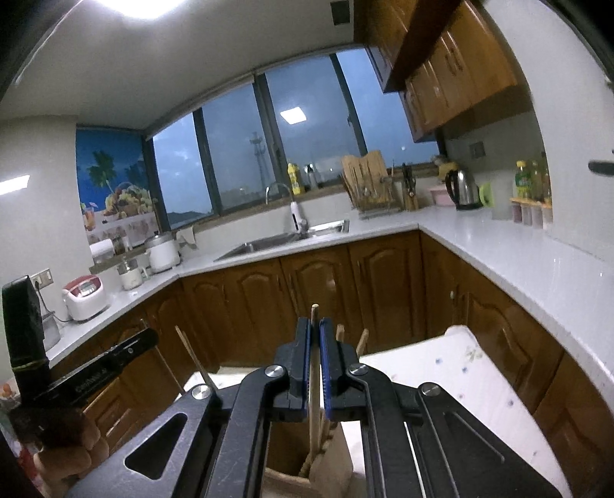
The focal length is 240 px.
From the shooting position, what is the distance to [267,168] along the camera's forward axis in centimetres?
177.8

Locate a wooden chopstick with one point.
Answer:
[315, 383]

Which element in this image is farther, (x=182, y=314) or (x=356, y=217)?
(x=356, y=217)

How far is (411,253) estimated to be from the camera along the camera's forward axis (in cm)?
108.4

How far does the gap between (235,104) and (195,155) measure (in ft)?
1.931

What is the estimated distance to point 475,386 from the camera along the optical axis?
267 mm

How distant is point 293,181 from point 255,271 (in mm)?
729

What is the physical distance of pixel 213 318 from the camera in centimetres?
138.8

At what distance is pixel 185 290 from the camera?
1.362 meters

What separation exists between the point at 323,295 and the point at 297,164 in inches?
42.44

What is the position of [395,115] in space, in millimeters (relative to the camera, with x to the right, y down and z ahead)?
(656, -1139, 1486)

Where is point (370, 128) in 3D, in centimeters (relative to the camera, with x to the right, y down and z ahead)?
(45.3, -102.4, 156.3)

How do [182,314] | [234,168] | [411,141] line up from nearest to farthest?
[182,314] → [411,141] → [234,168]

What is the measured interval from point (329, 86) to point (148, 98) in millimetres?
1509

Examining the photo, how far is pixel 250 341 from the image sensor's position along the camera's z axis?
1.396 m

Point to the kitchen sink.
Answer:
[269, 241]

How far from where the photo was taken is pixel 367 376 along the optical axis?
7.0 cm

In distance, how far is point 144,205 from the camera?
1.795m

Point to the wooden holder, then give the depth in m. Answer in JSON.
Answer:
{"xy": [326, 460], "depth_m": 0.145}

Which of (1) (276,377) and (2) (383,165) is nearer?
(1) (276,377)
